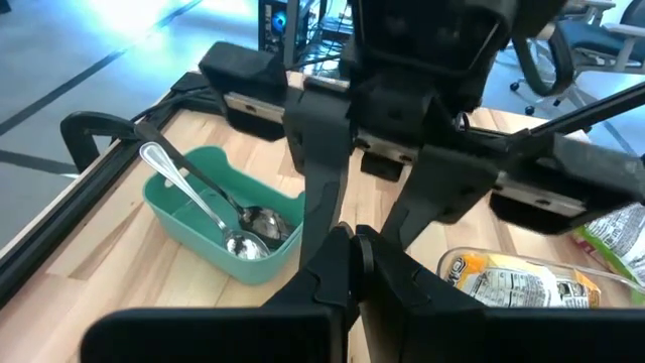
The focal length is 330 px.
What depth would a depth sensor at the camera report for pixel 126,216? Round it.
Estimated at 36 cm.
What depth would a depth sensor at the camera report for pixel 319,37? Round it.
Estimated at 242 cm.
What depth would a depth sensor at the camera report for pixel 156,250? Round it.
Estimated at 33 cm.
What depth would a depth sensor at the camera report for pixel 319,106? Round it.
Estimated at 14 cm.
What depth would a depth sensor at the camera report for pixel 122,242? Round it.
Estimated at 33 cm.
